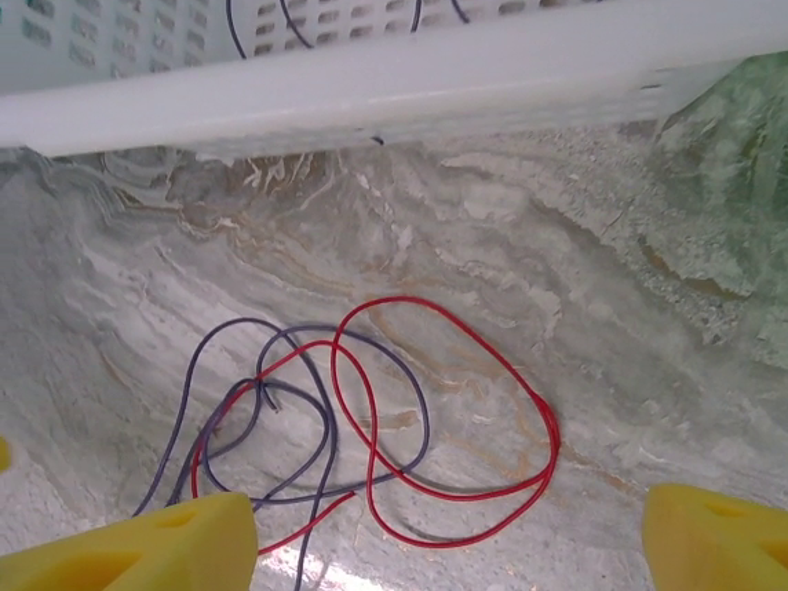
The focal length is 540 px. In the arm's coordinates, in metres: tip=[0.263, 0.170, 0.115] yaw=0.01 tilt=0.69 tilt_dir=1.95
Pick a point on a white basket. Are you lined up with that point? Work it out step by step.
White basket: at (626, 55)
Where the gripper would land, going straight down: (529, 463)
Gap right in the picture ≈ 0.035 m
Gap up in the picture ≈ 0.077 m
Picture right, in the arm's axes = (cos(yaw), sin(yaw)) = (cos(0.01), sin(0.01)) = (1.000, 0.010)
Picture up, in the arm's axes = (-sin(yaw), cos(yaw)) = (-0.010, 1.000)
Move = gap right × picture right + gap up × picture up = 0.035 × (1.000, 0.010) + 0.077 × (-0.010, 1.000) = (0.034, 0.077) m
New position = tip + move = (0.263, 0.170) + (0.034, 0.077) = (0.297, 0.247) m
Distance to move = √(0.034² + 0.077²) = 0.084 m
Lined up (within 0.02 m)? 0.084 ≥ 0.02, so no
